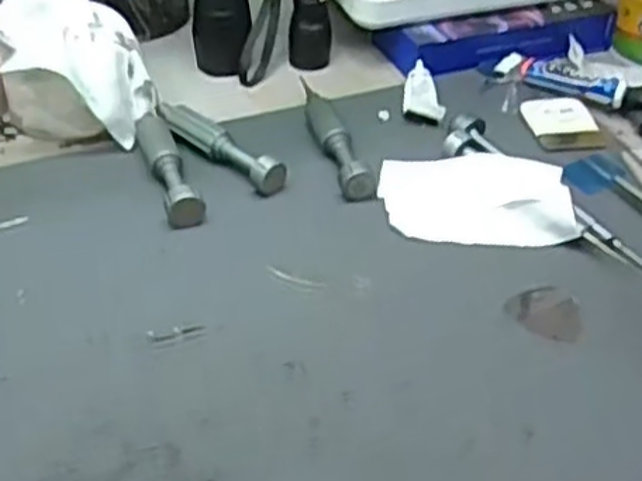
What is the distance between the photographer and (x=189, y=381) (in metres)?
0.325

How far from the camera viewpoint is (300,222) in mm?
402

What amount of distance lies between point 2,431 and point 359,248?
165 mm

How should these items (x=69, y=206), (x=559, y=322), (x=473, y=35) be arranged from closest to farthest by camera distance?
(x=559, y=322) → (x=69, y=206) → (x=473, y=35)

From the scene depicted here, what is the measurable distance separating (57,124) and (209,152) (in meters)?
0.082

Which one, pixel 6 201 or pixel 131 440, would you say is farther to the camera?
pixel 6 201

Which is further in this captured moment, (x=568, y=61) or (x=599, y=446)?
(x=568, y=61)

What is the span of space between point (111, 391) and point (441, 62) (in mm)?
290

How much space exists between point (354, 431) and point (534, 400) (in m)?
0.068

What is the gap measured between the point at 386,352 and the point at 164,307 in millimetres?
91

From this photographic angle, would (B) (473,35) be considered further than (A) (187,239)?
Yes

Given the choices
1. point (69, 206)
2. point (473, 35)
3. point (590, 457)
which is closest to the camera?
point (590, 457)

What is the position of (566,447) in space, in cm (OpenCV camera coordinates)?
(8.5, 7.2, 30.6)

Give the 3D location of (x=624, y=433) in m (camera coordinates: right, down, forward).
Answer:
(0.107, 0.068, 0.310)

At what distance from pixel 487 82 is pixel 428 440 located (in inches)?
10.27

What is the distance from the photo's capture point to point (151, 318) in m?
0.349

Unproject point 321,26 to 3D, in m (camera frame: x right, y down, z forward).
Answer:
(0.000, -0.125, 0.512)

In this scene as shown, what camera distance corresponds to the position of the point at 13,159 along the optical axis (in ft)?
1.433

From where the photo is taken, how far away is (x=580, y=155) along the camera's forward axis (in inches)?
17.97

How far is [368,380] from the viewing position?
0.330 metres

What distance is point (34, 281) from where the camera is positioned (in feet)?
1.191

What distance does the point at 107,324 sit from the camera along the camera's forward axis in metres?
0.346

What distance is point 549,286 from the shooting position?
37.2 cm
